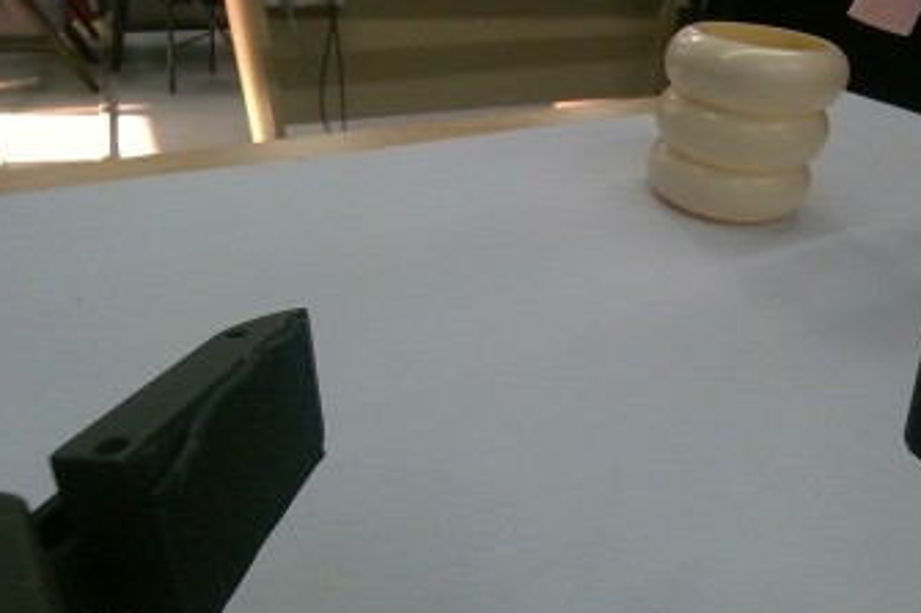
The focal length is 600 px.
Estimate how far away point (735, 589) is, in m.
0.169
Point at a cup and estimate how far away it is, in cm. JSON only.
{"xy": [749, 119], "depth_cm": 32.7}
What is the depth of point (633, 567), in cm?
17.2
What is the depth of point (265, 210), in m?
0.330
